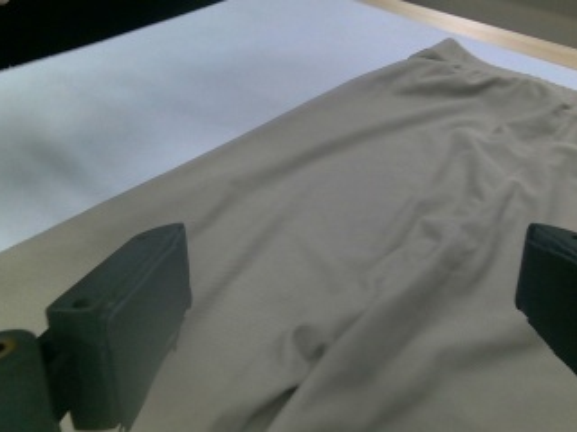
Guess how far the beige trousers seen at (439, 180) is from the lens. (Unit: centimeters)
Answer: That's 22.8 centimeters.
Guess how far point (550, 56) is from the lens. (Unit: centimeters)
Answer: That's 37.9 centimeters.
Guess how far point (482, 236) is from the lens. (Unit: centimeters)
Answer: That's 19.5 centimeters.
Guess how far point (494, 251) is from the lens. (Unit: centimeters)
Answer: That's 18.9 centimeters.
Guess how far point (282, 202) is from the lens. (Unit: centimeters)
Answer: That's 22.8 centimeters.
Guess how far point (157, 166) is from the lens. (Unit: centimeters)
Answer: That's 26.0 centimeters.
